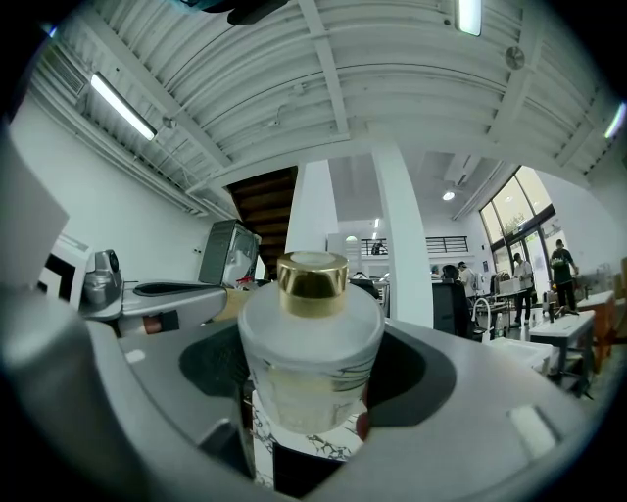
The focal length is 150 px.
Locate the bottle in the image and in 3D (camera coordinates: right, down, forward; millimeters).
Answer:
[311,364], at (-1, 42, 46)

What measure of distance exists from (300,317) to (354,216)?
7.030 m

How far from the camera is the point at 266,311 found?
6.5 centimetres

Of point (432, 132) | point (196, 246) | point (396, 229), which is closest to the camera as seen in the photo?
point (396, 229)

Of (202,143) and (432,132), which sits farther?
(202,143)

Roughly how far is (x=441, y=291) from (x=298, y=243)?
4.321 ft

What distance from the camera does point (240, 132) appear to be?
142.6cm

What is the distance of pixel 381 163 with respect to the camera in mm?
1044

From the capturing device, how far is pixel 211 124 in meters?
1.243

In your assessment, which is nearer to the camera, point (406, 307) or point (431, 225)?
point (406, 307)

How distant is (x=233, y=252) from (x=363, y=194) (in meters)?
5.322

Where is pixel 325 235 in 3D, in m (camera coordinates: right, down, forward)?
(0.199, -0.181, 2.425)

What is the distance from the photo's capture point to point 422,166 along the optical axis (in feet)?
11.364

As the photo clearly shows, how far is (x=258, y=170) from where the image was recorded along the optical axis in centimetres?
173.6

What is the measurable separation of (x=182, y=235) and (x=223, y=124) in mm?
2420

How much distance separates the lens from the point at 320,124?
1.348 metres

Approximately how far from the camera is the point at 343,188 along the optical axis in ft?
17.760

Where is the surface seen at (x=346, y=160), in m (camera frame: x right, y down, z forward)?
(1.018, -2.697, 4.196)
